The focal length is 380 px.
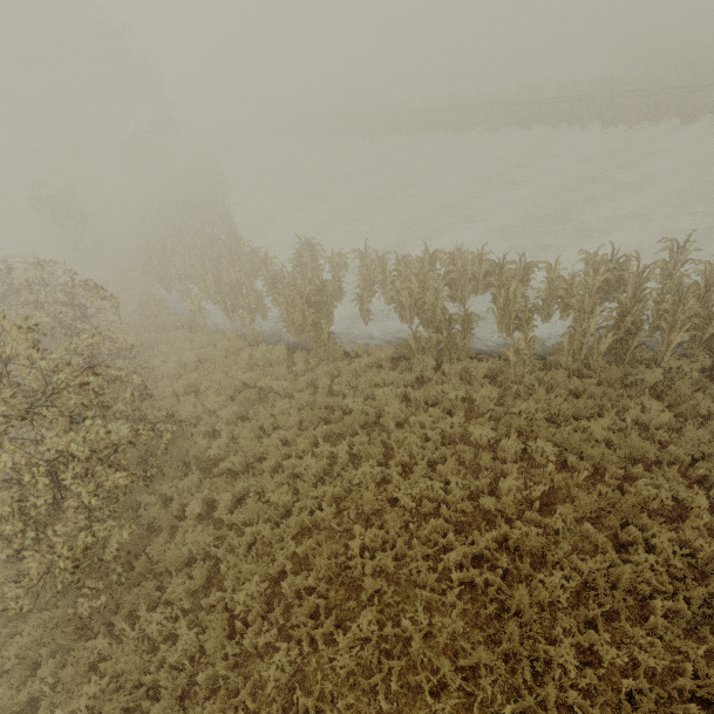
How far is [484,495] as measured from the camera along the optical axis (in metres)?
7.20

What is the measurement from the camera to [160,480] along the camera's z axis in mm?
8680

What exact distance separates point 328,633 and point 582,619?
390 cm

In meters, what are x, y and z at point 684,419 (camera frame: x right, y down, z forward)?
(6.89, 1.31, 7.87)

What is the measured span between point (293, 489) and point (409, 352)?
4.57 meters

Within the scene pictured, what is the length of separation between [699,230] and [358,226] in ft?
48.4

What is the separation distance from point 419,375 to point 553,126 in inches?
1051

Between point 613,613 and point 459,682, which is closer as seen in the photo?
point 459,682

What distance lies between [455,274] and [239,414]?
7.73 m

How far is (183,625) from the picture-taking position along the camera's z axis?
6084mm

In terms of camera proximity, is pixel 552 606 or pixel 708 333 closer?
pixel 552 606

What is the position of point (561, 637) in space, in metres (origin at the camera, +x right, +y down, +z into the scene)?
(2.83, 3.89, 5.19)

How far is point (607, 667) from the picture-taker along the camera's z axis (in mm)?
5223

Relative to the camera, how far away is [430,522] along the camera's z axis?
22.5ft

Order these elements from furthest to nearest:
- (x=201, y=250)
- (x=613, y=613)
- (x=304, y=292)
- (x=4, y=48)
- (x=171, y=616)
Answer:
(x=4, y=48), (x=201, y=250), (x=304, y=292), (x=171, y=616), (x=613, y=613)

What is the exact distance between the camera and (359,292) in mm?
13543

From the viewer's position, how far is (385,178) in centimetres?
2668

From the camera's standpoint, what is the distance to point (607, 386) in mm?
8722

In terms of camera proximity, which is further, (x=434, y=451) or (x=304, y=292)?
(x=304, y=292)

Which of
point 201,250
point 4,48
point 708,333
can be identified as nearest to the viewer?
point 708,333
